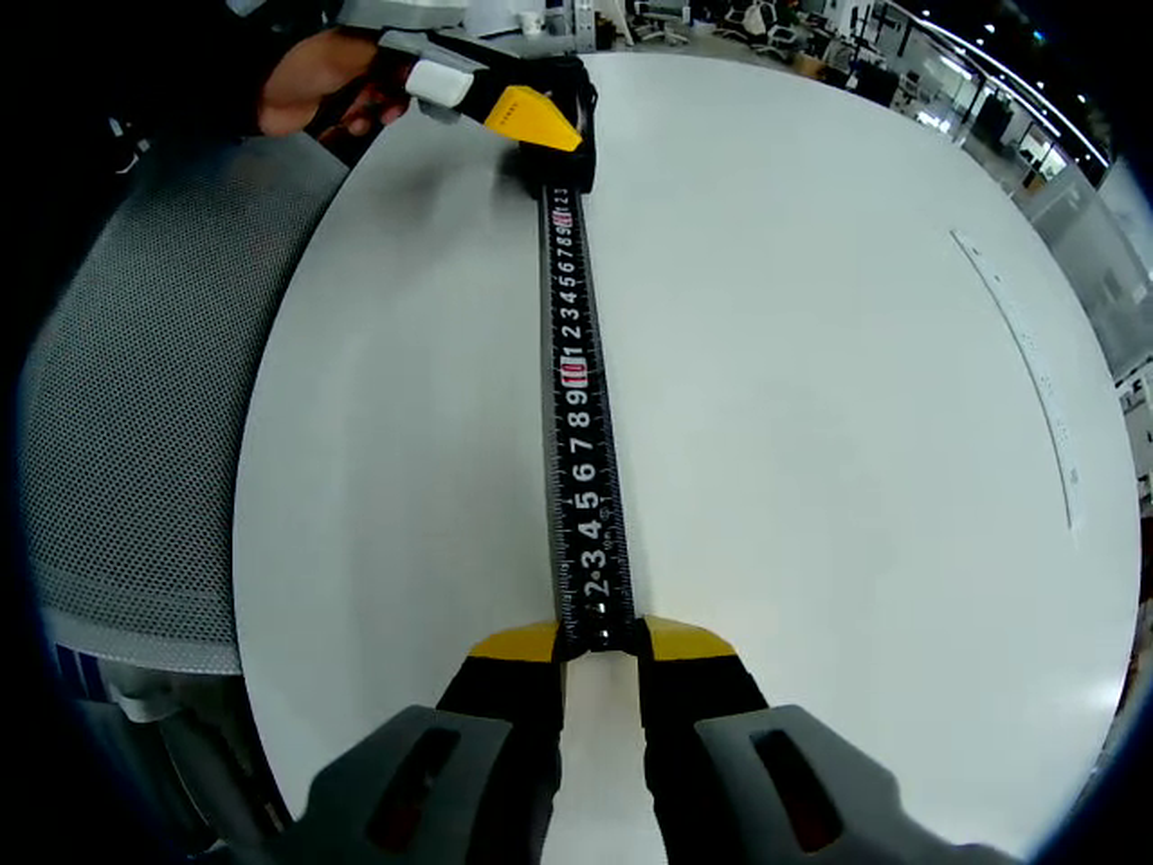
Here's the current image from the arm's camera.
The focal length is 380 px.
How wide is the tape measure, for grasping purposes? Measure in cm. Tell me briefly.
Edge to edge, the tape measure spans 2.2 cm.
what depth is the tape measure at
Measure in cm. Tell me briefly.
The z-distance from the camera to the tape measure is 12.3 cm.
